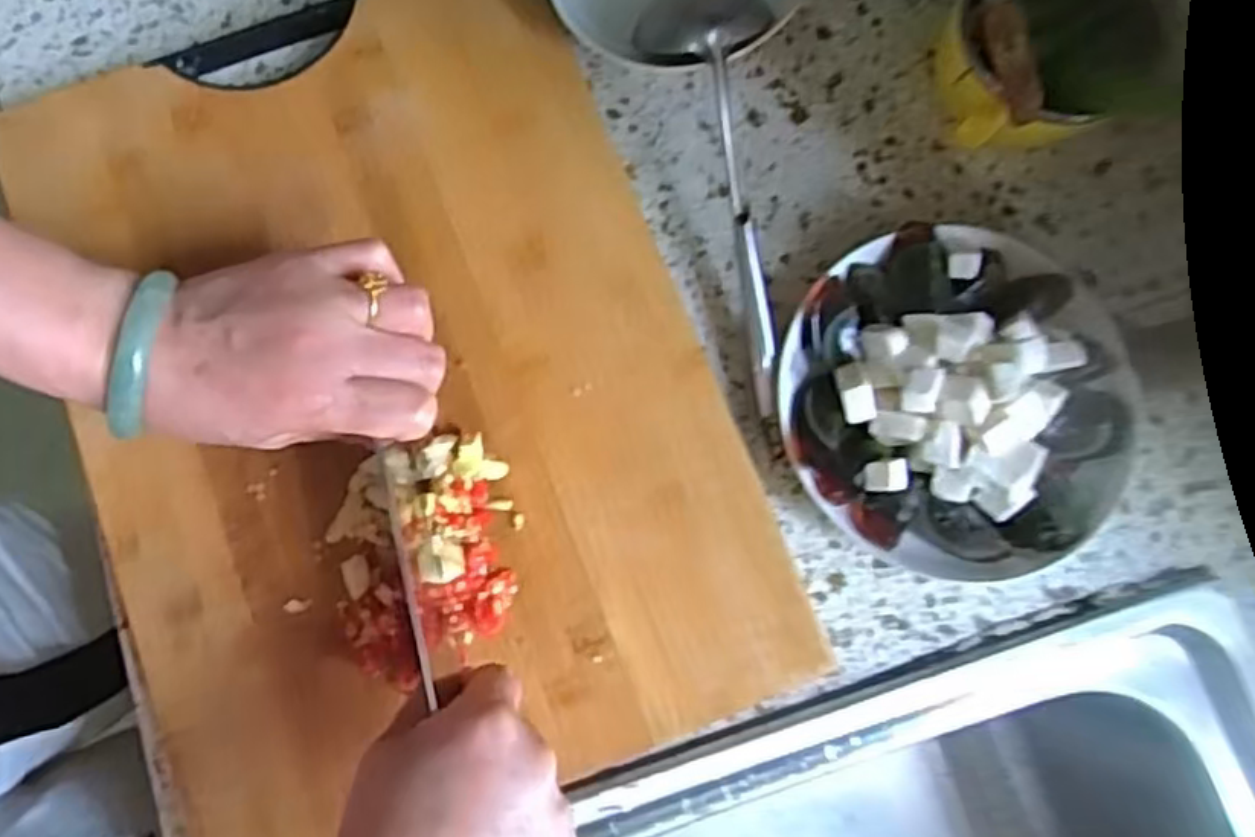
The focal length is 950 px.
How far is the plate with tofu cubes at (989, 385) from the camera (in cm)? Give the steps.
Edges: (775, 403), (1137, 403)
Real span ~ 17.3 cm
Span in the image = 1137 - 775 = 362 px
Depth = focal length * real span / span in the image = 950 * 17.3 / 362 = 45.4 cm
